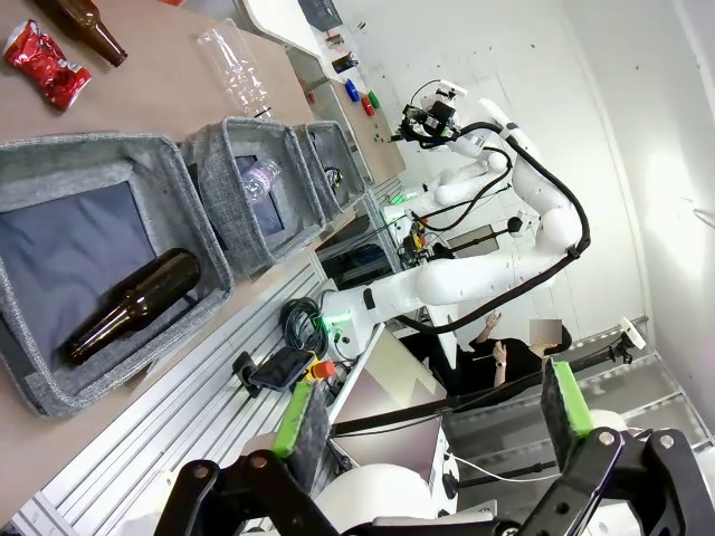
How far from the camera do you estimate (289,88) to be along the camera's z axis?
1056 millimetres

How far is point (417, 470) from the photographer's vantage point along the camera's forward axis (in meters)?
1.100

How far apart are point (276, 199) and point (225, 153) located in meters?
0.277

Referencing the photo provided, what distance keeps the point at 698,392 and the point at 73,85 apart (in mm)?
3890

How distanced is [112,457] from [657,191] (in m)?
3.371

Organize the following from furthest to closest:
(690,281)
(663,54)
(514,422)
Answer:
1. (514,422)
2. (690,281)
3. (663,54)

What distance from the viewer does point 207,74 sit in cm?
68.6

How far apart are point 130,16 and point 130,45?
73 mm

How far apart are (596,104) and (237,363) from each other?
11.099 feet

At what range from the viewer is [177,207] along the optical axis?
1.553ft

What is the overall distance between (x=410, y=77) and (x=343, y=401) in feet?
9.375

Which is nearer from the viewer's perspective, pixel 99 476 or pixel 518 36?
pixel 99 476

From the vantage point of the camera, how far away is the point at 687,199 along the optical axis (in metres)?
2.032

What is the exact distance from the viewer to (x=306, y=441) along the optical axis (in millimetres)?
115

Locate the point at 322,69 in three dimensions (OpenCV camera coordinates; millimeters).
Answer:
(-157, -917, 1656)

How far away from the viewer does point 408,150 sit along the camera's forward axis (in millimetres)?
3103

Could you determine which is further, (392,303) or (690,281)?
(690,281)

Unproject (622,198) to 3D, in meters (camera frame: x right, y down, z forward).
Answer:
(2.332, -0.667, 2.984)

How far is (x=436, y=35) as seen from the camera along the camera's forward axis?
2850mm

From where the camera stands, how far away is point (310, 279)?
1139 millimetres

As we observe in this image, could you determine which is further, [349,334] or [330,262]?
[330,262]

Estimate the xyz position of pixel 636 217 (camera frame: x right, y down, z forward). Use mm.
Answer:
(2450, -501, 2946)

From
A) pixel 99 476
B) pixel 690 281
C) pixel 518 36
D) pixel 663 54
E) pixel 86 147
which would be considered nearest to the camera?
pixel 86 147
